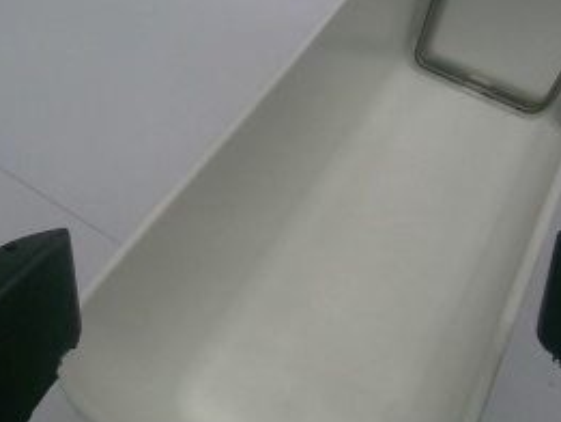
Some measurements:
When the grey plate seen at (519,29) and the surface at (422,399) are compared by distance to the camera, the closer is the surface at (422,399).
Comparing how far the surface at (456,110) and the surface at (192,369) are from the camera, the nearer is the surface at (192,369).
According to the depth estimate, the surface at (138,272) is fourteen centimetres from the camera.
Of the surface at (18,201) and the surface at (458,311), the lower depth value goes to the surface at (458,311).
